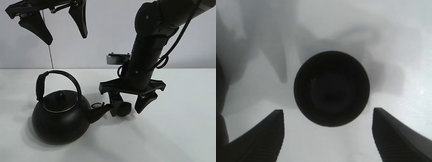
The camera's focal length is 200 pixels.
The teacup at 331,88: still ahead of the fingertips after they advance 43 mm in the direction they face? Yes
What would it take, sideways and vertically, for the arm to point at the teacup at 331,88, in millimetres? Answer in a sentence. The lateral and vertical move bringing the gripper in line with the teacup at 331,88 is 3 mm right and 3 mm up.
